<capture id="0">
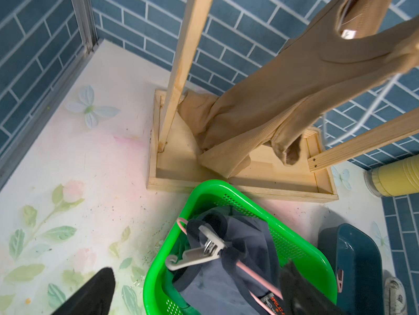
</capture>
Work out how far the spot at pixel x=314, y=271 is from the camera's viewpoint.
The camera's distance to the spot at pixel x=314, y=271 comes out to 16.3 inches.
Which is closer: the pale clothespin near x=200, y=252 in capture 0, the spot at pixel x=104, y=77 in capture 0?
Comparing how far the pale clothespin near x=200, y=252 in capture 0 and the spot at pixel x=104, y=77 in capture 0 are from the camera, the nearer is the pale clothespin near x=200, y=252 in capture 0.
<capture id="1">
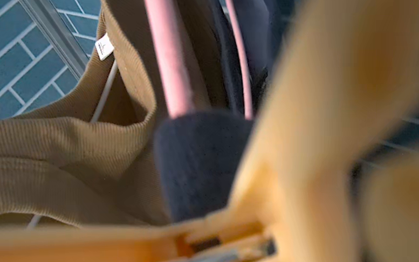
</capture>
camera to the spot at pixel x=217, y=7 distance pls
From the viewpoint of this photo, the spot at pixel x=217, y=7 is 7.7 inches away.
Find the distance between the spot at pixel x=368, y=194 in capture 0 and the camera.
The spot at pixel x=368, y=194 in capture 0 appears at a camera distance of 28.5 inches.
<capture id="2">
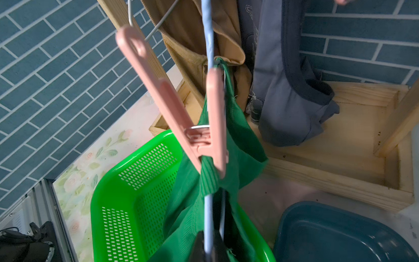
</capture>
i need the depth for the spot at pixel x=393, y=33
From where the picture was taken, the spot at pixel x=393, y=33 is about 12.8 inches away.
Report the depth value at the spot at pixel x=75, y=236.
The camera sees the spot at pixel x=75, y=236 at a depth of 17.6 inches.
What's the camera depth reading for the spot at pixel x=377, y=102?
The camera sees the spot at pixel x=377, y=102 at a depth of 15.5 inches.
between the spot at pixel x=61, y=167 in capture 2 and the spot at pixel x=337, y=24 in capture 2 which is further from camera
From the camera's viewpoint, the farther of the spot at pixel x=61, y=167 in capture 2 and the spot at pixel x=337, y=24 in capture 2 is the spot at pixel x=61, y=167 in capture 2.
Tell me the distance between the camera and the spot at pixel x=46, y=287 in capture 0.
Relative to the camera, the spot at pixel x=46, y=287 in capture 0 sits at a depth of 10.8 inches.
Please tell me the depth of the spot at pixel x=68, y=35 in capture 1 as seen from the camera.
Along the camera's viewing axis, the spot at pixel x=68, y=35 in capture 1 is 28.4 inches out.
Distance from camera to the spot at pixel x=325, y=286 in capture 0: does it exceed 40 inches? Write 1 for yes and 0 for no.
0
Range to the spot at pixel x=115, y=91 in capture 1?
The spot at pixel x=115, y=91 in capture 1 has a depth from the camera of 9.7 inches.
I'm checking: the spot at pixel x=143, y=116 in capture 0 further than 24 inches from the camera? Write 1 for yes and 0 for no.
0
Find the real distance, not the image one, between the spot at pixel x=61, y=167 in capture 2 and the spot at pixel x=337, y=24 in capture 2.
The spot at pixel x=61, y=167 in capture 2 and the spot at pixel x=337, y=24 in capture 2 are 38.1 inches apart.
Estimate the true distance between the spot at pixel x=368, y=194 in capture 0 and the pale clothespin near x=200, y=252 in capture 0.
A straight line from the spot at pixel x=368, y=194 in capture 0 to the pale clothespin near x=200, y=252 in capture 0 would be 32.2 inches long.
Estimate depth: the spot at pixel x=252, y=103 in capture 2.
The z-distance from the camera to the spot at pixel x=252, y=103 in capture 2 is 14.4 inches.
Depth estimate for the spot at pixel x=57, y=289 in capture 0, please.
The camera sees the spot at pixel x=57, y=289 in capture 0 at a depth of 11.0 inches.
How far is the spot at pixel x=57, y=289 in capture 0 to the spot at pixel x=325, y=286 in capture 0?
The Euclidean distance from the spot at pixel x=57, y=289 in capture 0 to the spot at pixel x=325, y=286 in capture 0 measures 21.3 inches.
